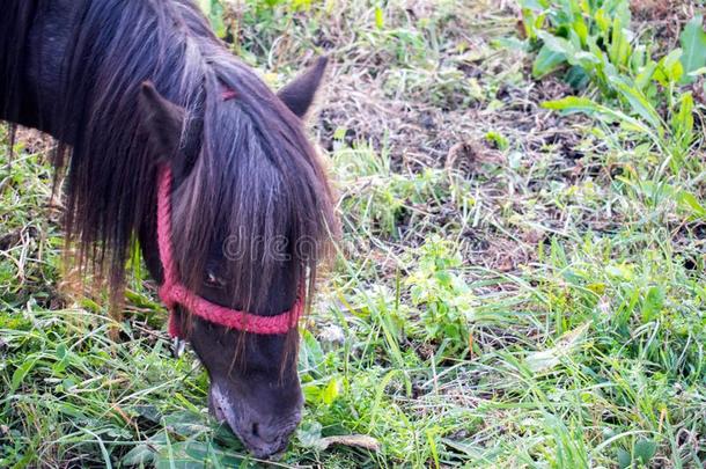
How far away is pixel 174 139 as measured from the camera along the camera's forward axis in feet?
8.07

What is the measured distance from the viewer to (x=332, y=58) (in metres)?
5.24

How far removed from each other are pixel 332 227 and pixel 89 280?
1199 mm

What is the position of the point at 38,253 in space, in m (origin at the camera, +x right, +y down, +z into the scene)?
(-1.26, 0.07, 3.82)

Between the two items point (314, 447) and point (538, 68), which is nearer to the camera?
point (314, 447)

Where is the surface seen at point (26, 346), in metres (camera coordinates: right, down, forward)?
(-1.16, 0.40, 3.37)

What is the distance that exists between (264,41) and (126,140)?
2.86 m

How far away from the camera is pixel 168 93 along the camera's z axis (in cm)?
256

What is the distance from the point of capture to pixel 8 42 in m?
2.83

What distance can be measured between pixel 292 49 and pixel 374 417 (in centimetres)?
275

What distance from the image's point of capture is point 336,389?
3.07 meters

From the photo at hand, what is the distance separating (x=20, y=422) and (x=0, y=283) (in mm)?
751

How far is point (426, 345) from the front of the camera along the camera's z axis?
352 centimetres

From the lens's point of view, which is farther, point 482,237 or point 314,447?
point 482,237

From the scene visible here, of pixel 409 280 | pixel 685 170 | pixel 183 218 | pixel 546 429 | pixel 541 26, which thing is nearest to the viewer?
pixel 183 218

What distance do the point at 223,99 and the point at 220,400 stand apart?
2.81ft

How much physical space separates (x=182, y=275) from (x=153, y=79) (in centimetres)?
54

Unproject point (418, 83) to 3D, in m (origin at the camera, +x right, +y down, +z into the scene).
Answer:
(0.34, -0.79, 5.00)

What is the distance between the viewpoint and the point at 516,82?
5.07m

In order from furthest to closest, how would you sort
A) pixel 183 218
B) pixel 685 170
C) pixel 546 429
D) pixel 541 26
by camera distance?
pixel 541 26 > pixel 685 170 > pixel 546 429 > pixel 183 218

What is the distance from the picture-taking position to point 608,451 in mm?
2986

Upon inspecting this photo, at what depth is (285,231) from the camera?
2.46 metres
